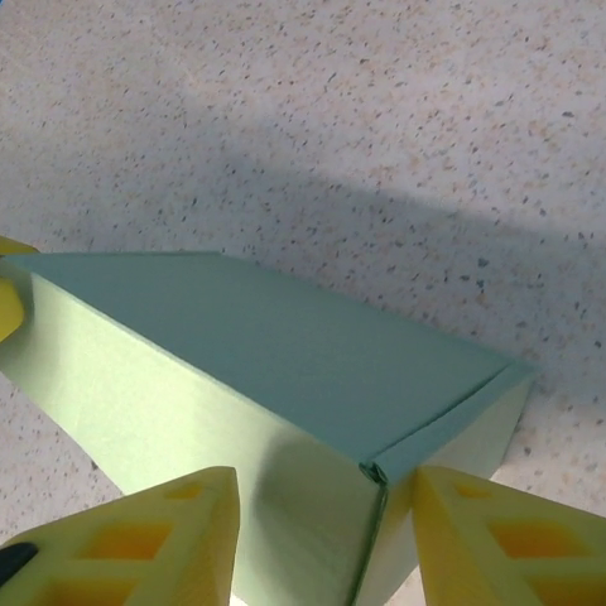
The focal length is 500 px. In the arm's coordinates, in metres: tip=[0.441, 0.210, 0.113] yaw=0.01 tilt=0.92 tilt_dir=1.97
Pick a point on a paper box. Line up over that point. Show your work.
Paper box: pixel (182, 362)
Where the gripper would land: (324, 491)
Offset right in the image: about -0.033 m
Offset up in the image: about 0.027 m
Image right, in the arm's axes = (cos(yaw), sin(yaw)) = (cos(0.01), sin(0.01)) = (1.000, 0.010)
Image up, in the arm's axes = (-sin(yaw), cos(yaw)) = (-0.010, 1.000)
Move = offset right * image right + offset up * image up = -0.033 * (1.000, 0.010) + 0.027 * (-0.010, 1.000) = (-0.033, 0.027) m
Goal = tip + move = (0.441, 0.210) + (-0.033, 0.027) = (0.408, 0.237) m
Distance to move = sqrt((-0.033)^2 + 0.027^2) = 0.043 m
Lined up already (within 0.02 m)? 0.043 >= 0.02, so no
